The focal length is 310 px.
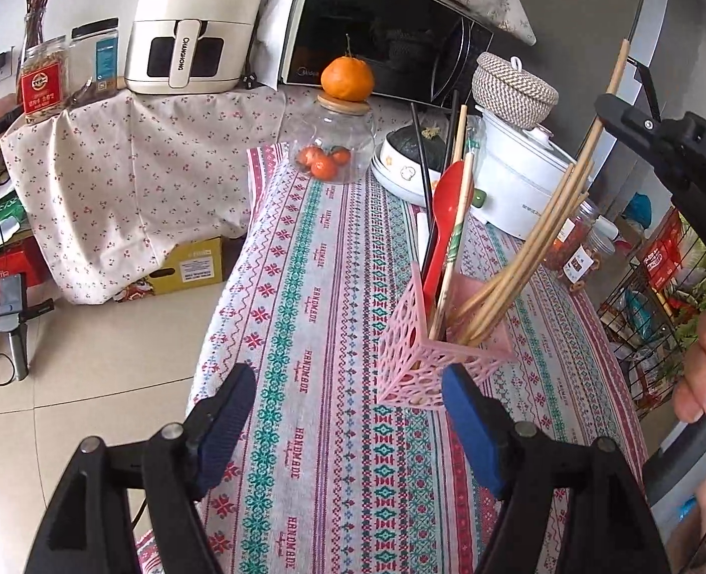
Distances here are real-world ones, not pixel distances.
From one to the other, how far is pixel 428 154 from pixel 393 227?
0.426 feet

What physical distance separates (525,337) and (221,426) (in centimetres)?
38.0

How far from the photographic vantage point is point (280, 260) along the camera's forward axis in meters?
0.324

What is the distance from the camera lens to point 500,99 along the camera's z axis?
42.2 cm

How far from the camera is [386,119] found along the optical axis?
619 mm

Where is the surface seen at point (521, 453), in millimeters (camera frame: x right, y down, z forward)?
(47, 45, 66)

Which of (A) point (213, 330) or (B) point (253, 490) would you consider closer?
(B) point (253, 490)

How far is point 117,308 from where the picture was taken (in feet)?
1.764

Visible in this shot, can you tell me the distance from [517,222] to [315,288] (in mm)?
381

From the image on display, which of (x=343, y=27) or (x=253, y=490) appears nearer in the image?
(x=253, y=490)

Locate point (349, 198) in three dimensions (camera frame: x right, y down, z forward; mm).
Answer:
(-5, -131, 443)

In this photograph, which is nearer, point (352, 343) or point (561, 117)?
point (352, 343)

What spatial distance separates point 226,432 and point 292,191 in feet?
1.249

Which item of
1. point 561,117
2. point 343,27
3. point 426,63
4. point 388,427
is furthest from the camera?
point 561,117

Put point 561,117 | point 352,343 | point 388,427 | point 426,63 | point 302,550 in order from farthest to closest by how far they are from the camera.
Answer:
point 561,117
point 426,63
point 352,343
point 388,427
point 302,550

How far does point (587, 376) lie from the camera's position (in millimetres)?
331

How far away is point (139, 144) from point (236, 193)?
0.784ft

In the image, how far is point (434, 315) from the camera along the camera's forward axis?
216mm

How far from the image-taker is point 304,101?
1.673 ft

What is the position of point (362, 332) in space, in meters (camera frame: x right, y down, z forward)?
(0.009, 0.044, 0.295)

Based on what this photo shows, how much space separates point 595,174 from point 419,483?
2.452 feet

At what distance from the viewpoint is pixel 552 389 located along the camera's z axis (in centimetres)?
30.4

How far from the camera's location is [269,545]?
0.147m
